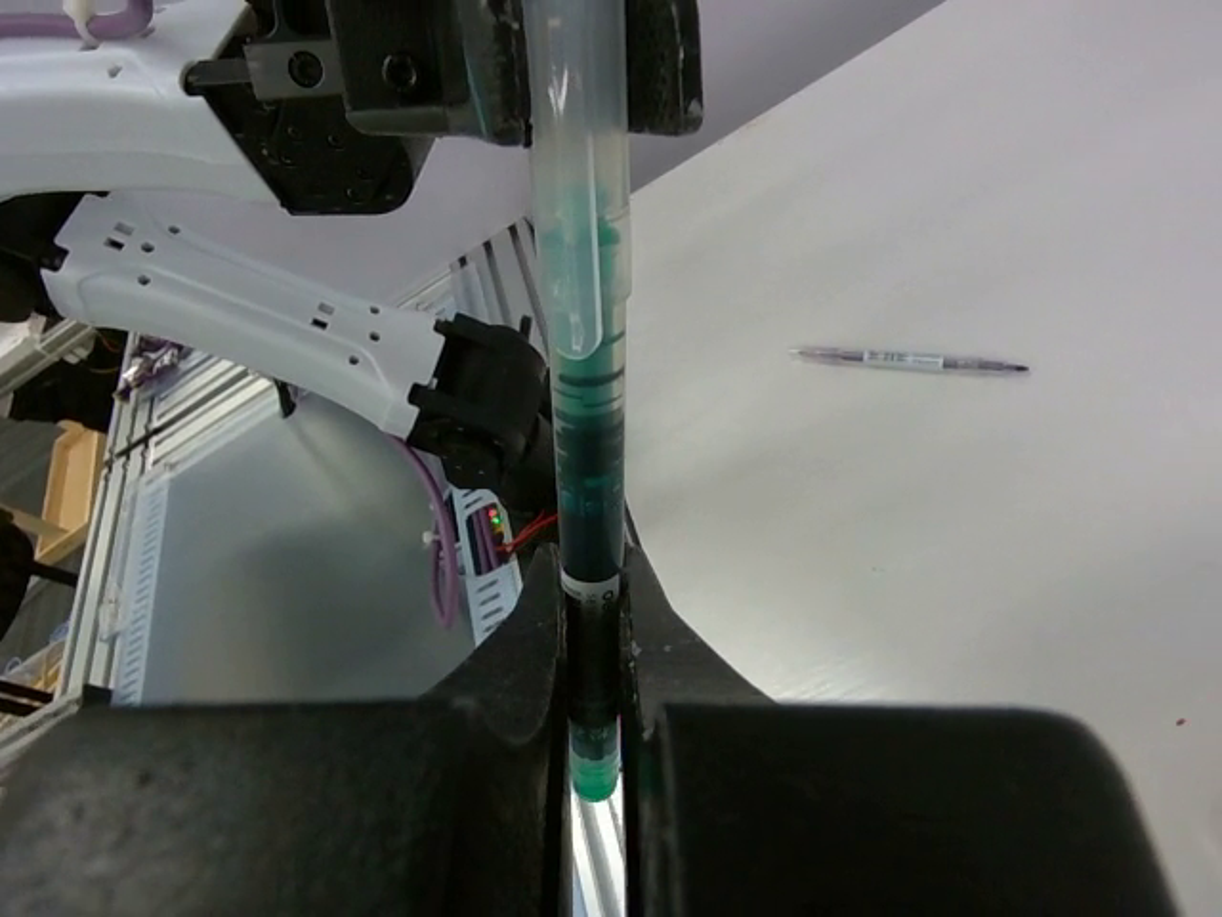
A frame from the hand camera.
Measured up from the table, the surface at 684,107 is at 0.37 m.
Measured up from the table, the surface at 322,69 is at 0.37 m.
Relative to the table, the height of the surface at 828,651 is 0.00 m.
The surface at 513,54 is 0.38 m above the table.
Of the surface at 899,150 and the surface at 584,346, the surface at 584,346 is higher.
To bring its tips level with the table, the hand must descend 0.29 m.
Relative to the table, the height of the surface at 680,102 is 0.37 m.
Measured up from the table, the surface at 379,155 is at 0.31 m.
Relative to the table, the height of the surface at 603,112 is 0.37 m.
